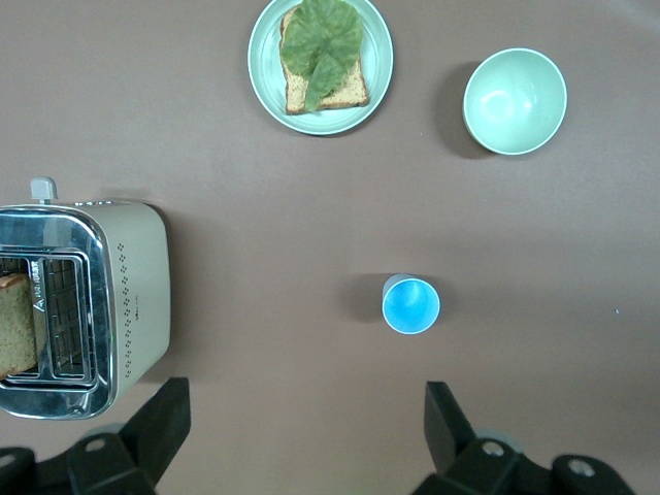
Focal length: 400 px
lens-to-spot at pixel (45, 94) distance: 22.8in
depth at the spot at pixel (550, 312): 24.5in
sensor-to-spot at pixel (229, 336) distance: 24.9in
